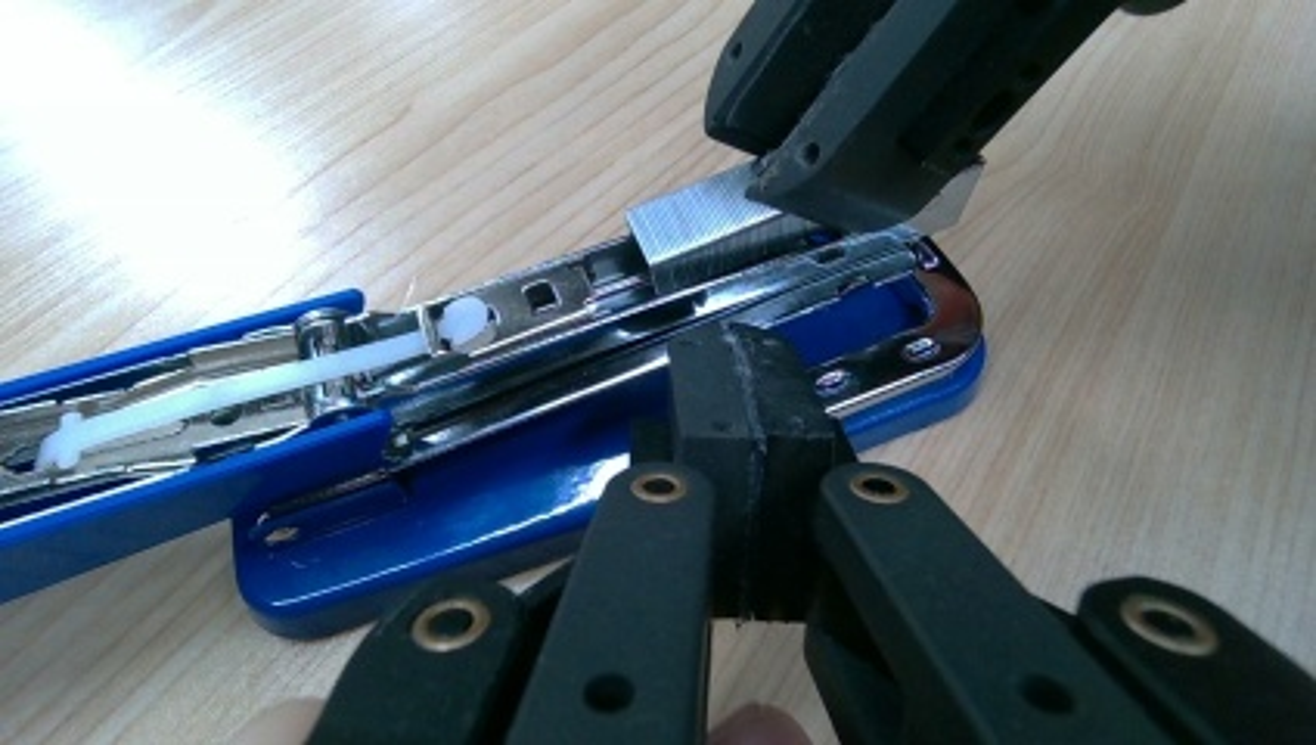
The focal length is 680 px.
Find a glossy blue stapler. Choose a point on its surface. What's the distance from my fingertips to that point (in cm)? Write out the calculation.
Where the fingertips would meet: pixel (718, 384), depth ≈ 11.2 cm
Glossy blue stapler: pixel (398, 442), depth ≈ 9.8 cm
Forward = object depth − fingertip depth = 9.8 − 11.2 = -1.4 cm
Right of the fingertips ≈ -4.8 cm
Down from the fingertips ≈ 0.8 cm
Distance = √(forward² + right² + down²) = √((-1.4)² + (-4.8)² + 0.8²) = 5.1 cm
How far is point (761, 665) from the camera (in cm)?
10.2
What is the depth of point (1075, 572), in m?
0.11
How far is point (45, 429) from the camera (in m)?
0.09
